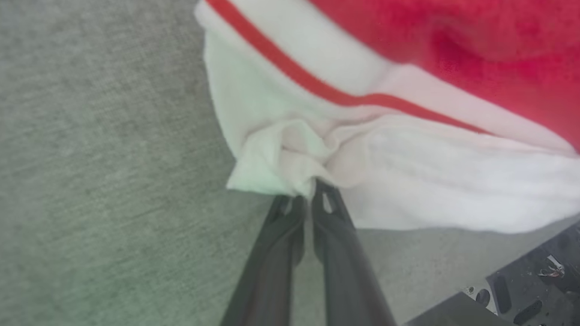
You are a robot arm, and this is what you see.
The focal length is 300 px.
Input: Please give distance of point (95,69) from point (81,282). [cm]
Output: 6.0 centimeters
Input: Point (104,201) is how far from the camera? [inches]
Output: 3.4 inches
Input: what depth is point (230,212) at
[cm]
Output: 9.4 centimeters
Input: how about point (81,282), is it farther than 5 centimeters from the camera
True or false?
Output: true
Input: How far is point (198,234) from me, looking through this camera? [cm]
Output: 9.4 centimeters
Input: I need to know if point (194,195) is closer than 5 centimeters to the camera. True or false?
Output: false
